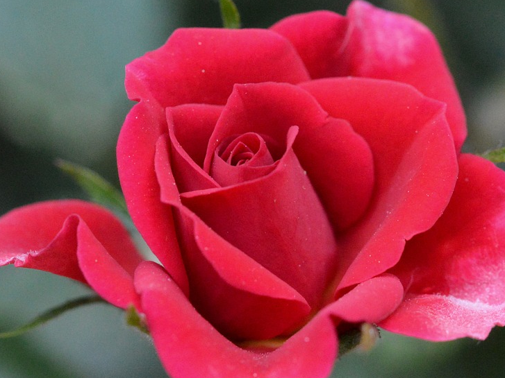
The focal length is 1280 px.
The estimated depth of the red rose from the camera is 11.7 cm.
